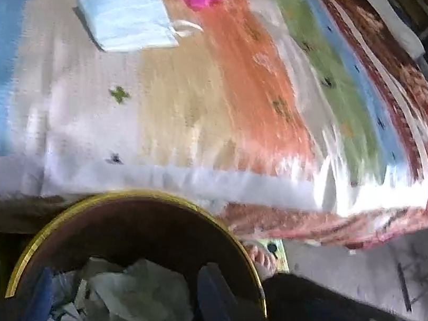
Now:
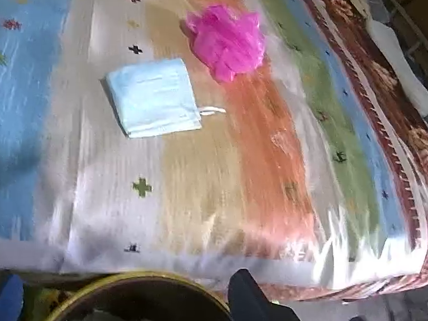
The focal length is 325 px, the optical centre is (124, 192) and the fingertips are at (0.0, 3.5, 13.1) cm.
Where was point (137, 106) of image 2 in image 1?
[110, 22]
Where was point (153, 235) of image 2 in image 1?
[135, 143]
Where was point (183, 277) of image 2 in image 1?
[175, 197]
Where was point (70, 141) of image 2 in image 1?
[44, 57]
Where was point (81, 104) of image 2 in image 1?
[54, 28]
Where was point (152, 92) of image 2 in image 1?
[124, 10]
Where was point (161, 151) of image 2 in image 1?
[138, 63]
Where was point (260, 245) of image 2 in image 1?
[254, 158]
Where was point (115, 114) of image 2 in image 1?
[88, 33]
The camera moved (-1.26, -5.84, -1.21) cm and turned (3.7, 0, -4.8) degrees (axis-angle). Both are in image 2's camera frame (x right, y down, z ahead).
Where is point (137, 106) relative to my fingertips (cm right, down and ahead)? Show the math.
In image 1: (110, 22)
Lens distortion: too large to triangulate
Depth by eye ≈ 28.8 cm
Right of the camera ≈ 1.2 cm
Down from the camera ≈ -7.9 cm
From the fingertips = (right, down, depth) - fingertips = (1.2, -7.9, 28.8) - (0.0, 3.5, 13.1) = (1.2, -11.4, 15.7) cm
Between the fingers? no
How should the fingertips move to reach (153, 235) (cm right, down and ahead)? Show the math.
In image 1: (135, 143)
Lens distortion: small
Corrected for the turn = (135, 143) rotated by (-3.7, 0, 4.8) degrees = (138, 165)
Disparity in y = 165 - 235 = -70 px
Pixels from centre = 165 - 192 = -27 px
Depth = (focal length · move down - pixels from centre · move ahead) / disparity = (325 · (-5.84) - (-27) · (-1.21)) / (-70) = (-1898 - 32.67) / (-70) = -1930.67 / (-70) = 27.6 cm
Right of the camera = (x - centre x) · depth / focal length = (153 - 124) · 27.6 / 325 = 2.5 cm
Down from the camera = (y - centre y) · depth / focal length = (235 - 192) · 27.6 / 325 = 3.7 cm
From the fingertips = (right, down, depth) - fingertips = (2.5, 3.7, 27.6) - (0.0, 3.5, 13.1) = (2.5, 0.2, 14.5) cm
Between the fingers? no
